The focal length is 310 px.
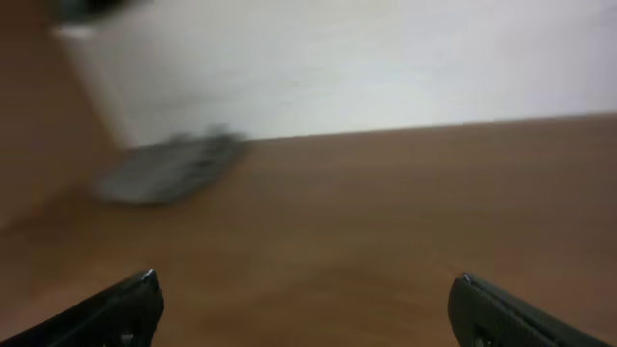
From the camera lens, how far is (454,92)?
0.547 m

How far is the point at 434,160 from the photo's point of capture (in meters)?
0.479

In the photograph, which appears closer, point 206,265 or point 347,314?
point 347,314

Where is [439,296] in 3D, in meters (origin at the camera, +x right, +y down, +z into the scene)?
(0.120, 0.112, 0.280)

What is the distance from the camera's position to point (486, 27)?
48.0cm

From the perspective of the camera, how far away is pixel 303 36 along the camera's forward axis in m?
0.614

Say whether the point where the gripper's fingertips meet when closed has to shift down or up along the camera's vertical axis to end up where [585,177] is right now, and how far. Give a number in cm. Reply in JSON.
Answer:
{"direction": "up", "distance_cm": 2.8}

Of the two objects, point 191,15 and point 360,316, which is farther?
point 191,15

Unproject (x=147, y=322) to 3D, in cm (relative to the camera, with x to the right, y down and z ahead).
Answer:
(-4.4, 4.2, 8.6)

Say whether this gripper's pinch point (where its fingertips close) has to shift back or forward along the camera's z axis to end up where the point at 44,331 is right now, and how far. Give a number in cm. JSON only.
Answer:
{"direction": "back", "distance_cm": 3.7}

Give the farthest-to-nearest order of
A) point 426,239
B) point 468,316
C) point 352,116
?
point 352,116 > point 426,239 > point 468,316

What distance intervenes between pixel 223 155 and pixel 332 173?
0.946 feet

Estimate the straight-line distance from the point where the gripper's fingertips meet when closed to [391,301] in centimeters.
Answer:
22.7

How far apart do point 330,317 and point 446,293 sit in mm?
109

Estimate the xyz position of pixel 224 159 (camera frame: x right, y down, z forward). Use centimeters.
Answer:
(-18.2, -2.9, 69.8)

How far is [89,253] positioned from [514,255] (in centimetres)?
62.8

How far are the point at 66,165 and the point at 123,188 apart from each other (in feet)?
1.042

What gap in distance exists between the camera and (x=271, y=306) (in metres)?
0.326

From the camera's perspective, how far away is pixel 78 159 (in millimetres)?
898

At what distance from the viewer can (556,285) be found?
0.257 m

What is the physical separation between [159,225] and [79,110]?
59.3cm

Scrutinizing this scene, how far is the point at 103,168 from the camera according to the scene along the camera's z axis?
960 millimetres

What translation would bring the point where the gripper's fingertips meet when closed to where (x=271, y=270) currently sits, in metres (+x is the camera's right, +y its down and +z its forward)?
(-0.041, 0.082, 0.278)

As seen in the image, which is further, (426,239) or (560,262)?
(426,239)

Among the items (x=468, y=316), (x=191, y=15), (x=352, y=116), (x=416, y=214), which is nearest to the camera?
(x=468, y=316)

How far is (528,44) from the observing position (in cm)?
46.8

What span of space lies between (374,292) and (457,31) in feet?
1.418
